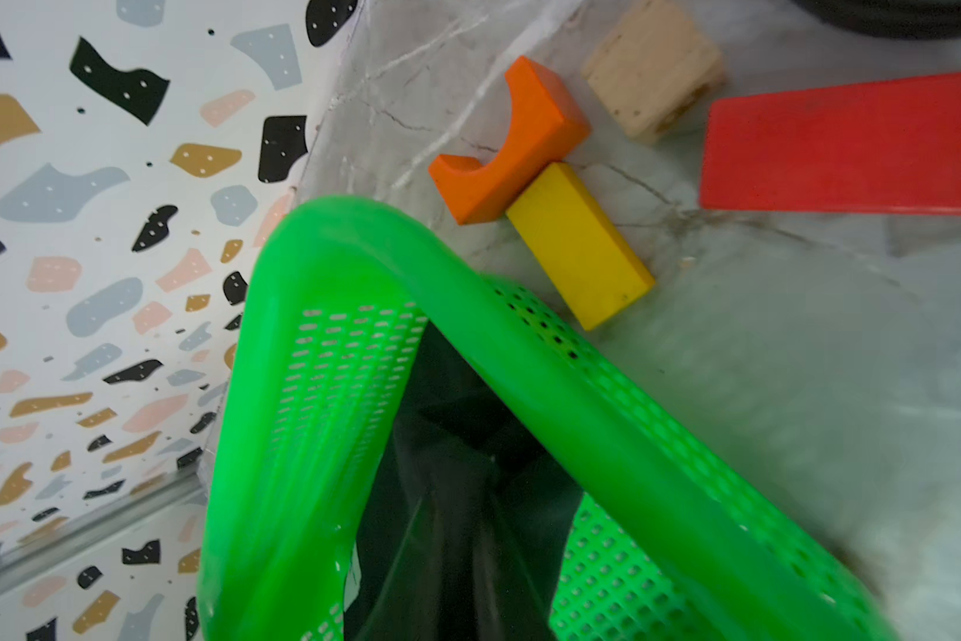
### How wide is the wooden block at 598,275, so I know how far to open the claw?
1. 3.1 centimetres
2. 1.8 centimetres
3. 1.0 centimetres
1

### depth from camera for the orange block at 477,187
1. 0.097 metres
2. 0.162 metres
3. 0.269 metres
2

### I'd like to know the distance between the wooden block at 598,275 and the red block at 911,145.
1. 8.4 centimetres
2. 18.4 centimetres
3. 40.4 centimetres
1

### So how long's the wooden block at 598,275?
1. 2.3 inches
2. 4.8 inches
1

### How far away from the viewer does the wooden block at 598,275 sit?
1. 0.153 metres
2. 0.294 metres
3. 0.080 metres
1

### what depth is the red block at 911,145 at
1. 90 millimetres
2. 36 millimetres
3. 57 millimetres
1

